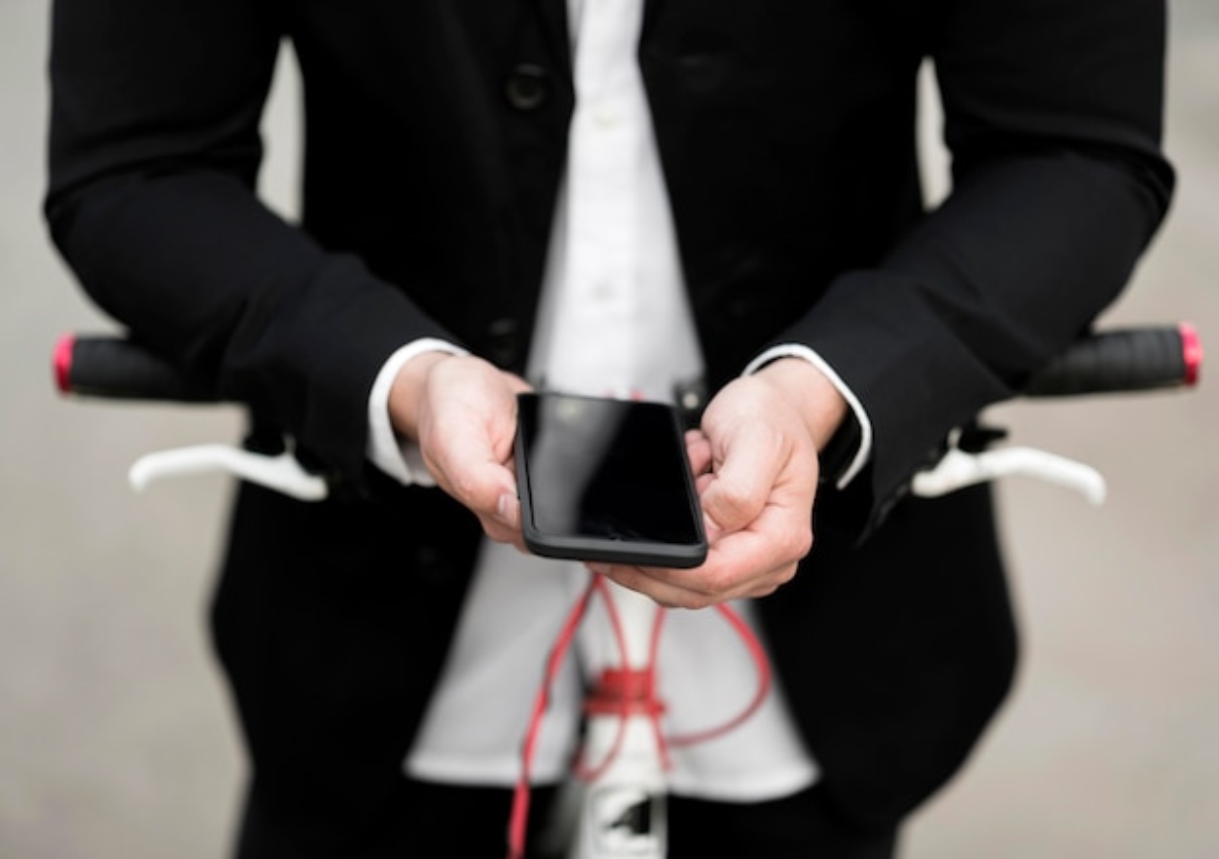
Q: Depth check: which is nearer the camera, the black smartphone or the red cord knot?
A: black smartphone
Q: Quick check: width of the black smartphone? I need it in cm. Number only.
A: 8
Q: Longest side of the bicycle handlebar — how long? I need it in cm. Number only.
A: 59
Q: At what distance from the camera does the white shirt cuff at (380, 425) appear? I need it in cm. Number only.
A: 128
